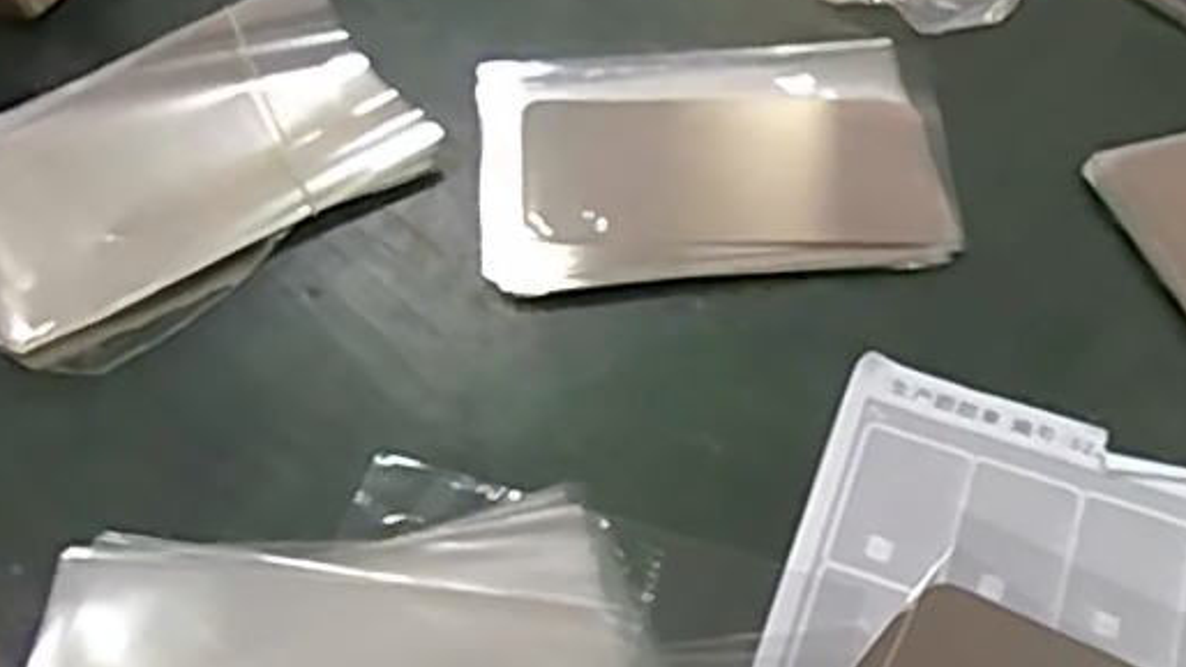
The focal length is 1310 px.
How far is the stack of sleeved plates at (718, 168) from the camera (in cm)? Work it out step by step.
Edge pixels: (479, 181), (944, 156)
Physical size ≈ 17.7 cm
Size in pixels = √((944 − 479)² + (181 − 156)²) = 466 px
Distance from the camera = focal length × physical size ÷ size in pixels = 1310 × 17.7 ÷ 466 = 49.8 cm
